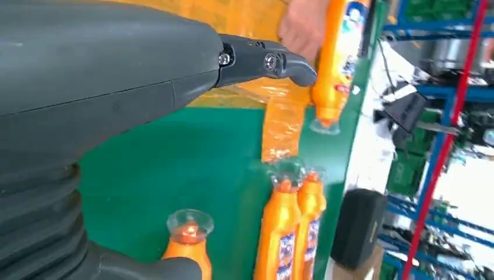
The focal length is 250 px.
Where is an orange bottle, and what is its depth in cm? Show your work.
Pixel: (289, 219)
Edges: (261, 228), (294, 233)
Size in the image = √((294 - 261)² + (233 - 228)²) = 33 px
Actual size ≈ 5.9 cm
Distance from the camera = focal length · actual size / size in the image = 250 · 5.9 / 33 = 44.7 cm
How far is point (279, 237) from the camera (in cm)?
42.4
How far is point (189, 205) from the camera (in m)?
0.347
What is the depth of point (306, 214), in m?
0.469
